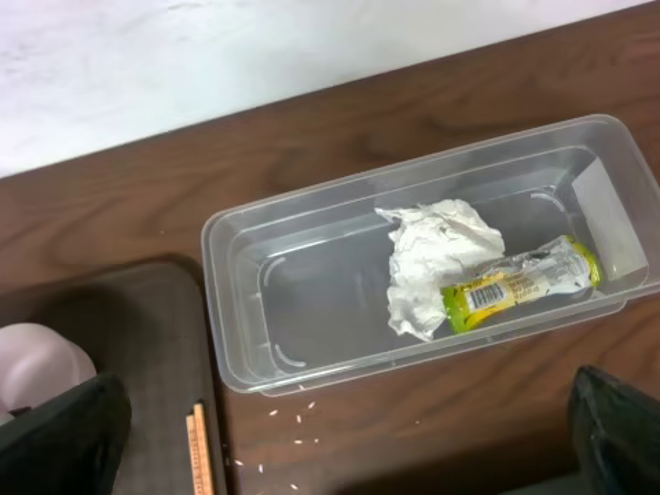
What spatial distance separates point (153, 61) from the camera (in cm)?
39.5

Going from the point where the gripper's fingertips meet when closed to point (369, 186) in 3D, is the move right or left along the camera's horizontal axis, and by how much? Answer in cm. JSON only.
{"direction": "right", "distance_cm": 2.9}

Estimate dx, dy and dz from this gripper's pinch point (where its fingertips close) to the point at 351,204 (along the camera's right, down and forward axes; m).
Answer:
(0.016, -0.070, 0.269)

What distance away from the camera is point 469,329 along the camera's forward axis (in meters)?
0.362

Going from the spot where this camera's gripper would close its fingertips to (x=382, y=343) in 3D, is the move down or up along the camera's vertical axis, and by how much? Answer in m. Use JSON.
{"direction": "down", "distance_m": 0.048}

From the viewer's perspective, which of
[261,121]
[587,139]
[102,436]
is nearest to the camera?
[102,436]

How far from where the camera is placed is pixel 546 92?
0.442 m

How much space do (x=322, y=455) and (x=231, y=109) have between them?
0.352m

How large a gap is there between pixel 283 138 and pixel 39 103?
0.226m

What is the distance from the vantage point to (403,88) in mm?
465

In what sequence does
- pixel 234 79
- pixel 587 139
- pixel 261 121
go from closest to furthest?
pixel 587 139
pixel 234 79
pixel 261 121

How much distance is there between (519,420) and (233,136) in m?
0.382

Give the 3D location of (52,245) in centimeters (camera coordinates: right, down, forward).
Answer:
(-28.5, -0.2, 46.3)

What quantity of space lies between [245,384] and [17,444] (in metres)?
0.240

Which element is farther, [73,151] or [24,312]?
[73,151]

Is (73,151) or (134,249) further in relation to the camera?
(73,151)

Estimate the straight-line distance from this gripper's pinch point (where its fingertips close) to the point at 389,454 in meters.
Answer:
0.304

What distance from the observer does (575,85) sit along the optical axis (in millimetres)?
440

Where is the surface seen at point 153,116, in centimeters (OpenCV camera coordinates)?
(-18.1, -13.5, 46.0)

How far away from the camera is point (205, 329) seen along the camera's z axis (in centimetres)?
41.1

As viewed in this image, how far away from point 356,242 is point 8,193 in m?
0.387

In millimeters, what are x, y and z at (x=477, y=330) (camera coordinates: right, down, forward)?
(117, 65, 349)

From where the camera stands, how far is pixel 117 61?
1.266 feet

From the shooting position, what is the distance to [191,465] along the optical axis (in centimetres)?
37.8

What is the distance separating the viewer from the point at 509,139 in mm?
333

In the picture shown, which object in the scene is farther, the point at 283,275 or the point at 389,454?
the point at 283,275

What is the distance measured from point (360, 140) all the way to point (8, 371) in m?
0.384
